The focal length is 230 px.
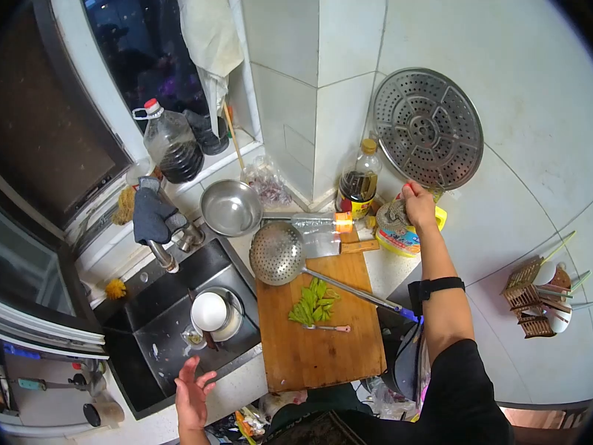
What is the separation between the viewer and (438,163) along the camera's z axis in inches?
17.09

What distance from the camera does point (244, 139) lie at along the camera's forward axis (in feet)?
2.353

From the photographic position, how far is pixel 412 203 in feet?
1.342

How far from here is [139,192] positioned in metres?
0.350

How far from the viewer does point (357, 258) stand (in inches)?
24.83

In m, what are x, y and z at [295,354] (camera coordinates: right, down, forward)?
(-0.001, 0.333, 0.507)

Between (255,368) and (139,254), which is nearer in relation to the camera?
(255,368)

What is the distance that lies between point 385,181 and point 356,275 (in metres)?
0.294

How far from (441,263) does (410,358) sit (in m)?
0.404

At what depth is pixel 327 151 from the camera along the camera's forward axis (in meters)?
0.561

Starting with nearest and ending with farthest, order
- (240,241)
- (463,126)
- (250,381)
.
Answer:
(463,126)
(250,381)
(240,241)

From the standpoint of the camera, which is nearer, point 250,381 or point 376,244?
point 250,381

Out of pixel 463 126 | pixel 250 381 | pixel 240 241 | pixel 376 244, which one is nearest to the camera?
pixel 463 126

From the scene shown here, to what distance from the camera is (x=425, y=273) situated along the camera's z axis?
0.351 meters

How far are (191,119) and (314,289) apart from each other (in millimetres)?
589

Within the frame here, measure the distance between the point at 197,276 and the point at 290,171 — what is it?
52.6 centimetres

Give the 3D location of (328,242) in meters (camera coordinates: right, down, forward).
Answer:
(0.094, 0.059, 0.671)

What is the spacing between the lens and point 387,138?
0.527 meters

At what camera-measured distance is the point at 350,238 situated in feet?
2.166

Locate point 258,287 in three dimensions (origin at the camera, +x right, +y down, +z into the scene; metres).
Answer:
(-0.102, 0.178, 0.599)

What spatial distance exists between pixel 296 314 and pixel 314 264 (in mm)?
147

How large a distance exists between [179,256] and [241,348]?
41.5 centimetres
